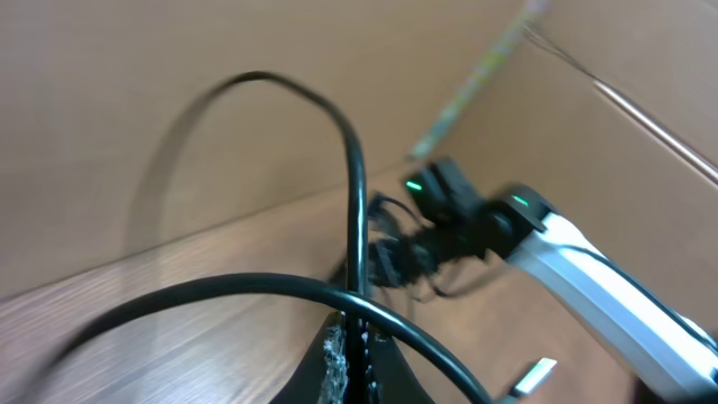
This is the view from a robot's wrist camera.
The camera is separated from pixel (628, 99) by 74.8 cm.
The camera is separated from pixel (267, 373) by 53.5 cm.
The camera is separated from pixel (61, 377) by 43.0 cm.
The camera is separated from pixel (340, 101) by 61.5 cm.
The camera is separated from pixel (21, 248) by 41.6 cm.
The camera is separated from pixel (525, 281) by 95.8 cm.
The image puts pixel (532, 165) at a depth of 91.2 cm.
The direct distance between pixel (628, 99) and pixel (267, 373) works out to 86.2 cm.
